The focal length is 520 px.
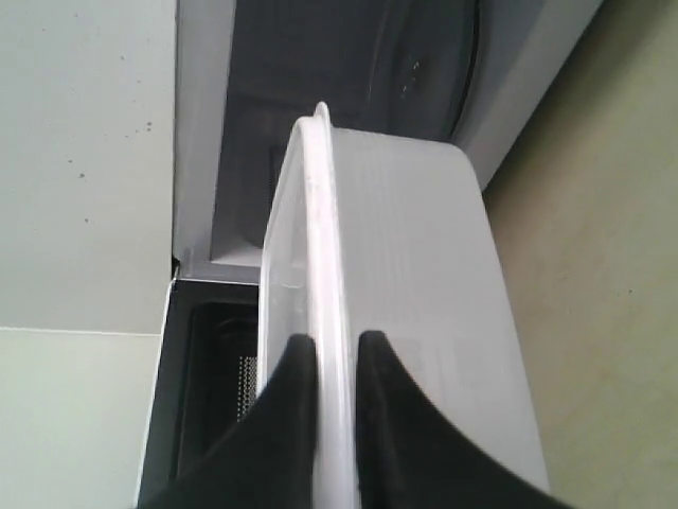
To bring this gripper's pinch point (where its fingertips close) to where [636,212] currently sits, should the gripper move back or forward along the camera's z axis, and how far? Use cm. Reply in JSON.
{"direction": "forward", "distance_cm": 17.1}

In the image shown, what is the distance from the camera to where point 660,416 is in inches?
10.41

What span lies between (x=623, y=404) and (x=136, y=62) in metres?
0.60

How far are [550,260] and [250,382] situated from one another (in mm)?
247

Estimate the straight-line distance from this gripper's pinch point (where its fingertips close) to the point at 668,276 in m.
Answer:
0.22

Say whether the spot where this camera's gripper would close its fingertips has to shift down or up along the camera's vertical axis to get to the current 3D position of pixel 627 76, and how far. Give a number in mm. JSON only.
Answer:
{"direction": "up", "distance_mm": 124}

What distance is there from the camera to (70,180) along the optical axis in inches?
29.54

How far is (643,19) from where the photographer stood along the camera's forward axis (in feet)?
0.98

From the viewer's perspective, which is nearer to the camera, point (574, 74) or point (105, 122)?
point (574, 74)

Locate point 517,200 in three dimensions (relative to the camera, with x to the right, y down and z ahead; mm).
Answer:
(141, -24, 409)

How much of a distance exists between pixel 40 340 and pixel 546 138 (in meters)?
1.00

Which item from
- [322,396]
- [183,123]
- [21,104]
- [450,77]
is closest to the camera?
[322,396]

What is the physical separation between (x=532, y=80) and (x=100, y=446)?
0.93 m

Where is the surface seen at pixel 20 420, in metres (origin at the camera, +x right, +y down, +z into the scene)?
(-0.547, 0.325, 0.911)

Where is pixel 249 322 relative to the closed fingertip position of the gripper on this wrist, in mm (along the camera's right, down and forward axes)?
(-77, 44, 327)

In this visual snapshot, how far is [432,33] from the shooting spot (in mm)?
469

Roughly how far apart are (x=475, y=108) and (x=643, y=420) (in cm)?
22.6

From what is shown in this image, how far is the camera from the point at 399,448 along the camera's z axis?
73mm

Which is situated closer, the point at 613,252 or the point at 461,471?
the point at 461,471

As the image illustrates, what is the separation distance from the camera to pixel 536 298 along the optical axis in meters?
0.37

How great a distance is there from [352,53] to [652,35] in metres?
0.40

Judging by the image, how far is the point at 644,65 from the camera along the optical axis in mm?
295

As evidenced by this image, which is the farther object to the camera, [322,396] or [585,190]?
[585,190]

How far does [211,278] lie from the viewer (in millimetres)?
467

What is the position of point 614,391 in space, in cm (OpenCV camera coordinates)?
(15.6, 8.9, 29.6)

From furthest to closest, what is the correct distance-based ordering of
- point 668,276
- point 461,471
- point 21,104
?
point 21,104, point 668,276, point 461,471

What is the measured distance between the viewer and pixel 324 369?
3.98 inches
